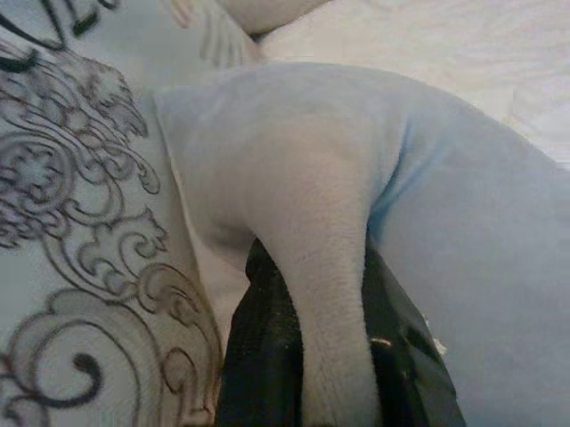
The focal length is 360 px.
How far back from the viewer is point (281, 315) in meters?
0.061

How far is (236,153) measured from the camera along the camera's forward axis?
0.108 m

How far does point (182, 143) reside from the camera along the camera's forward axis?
16.7 cm

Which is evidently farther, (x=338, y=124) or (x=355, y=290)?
(x=338, y=124)

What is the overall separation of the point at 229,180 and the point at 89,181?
0.062 meters

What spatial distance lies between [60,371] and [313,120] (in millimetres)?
93

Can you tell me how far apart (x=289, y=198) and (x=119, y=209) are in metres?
0.091

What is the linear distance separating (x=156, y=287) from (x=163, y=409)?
0.039 metres

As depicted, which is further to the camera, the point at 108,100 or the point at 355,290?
the point at 108,100

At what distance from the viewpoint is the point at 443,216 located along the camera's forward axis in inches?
4.27

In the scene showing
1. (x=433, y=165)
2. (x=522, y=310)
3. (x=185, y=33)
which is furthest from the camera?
(x=185, y=33)

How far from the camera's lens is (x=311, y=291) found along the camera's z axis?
61 mm

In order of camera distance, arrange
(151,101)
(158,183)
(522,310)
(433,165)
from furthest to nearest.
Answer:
(151,101), (158,183), (433,165), (522,310)

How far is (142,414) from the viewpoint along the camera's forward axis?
3.87 inches

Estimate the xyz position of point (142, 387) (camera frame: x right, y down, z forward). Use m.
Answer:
(-0.041, 0.048, 0.102)

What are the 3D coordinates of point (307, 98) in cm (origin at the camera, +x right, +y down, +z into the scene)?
(0.7, -3.7, 11.6)

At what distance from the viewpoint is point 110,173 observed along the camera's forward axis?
0.144 m

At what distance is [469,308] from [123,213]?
0.119m

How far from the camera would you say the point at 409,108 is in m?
0.123

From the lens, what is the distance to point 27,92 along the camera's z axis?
13.7 centimetres

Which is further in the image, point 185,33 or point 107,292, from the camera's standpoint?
point 185,33

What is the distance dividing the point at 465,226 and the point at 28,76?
0.554 ft

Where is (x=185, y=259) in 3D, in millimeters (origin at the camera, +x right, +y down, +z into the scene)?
(-39, 17, 141)
